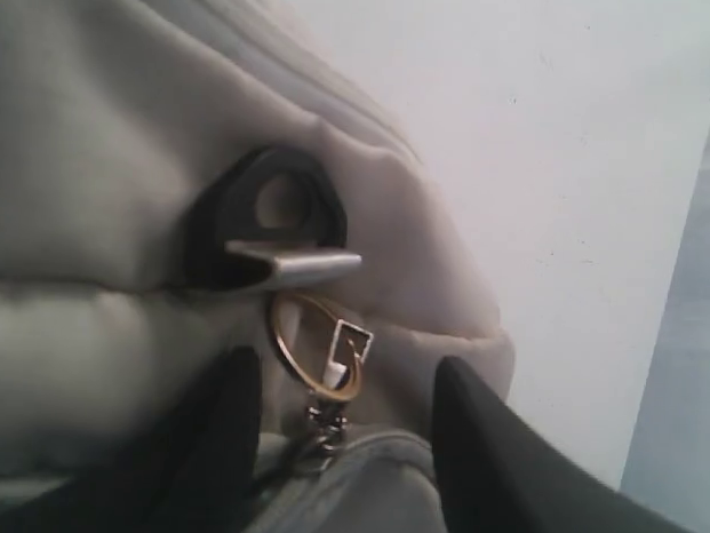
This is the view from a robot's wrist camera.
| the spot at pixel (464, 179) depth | 0.381 m |
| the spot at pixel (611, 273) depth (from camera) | 0.507 m |
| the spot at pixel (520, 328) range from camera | 0.418 m |
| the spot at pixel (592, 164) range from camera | 0.491 m |
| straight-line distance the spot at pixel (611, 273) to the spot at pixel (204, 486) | 0.498 m |
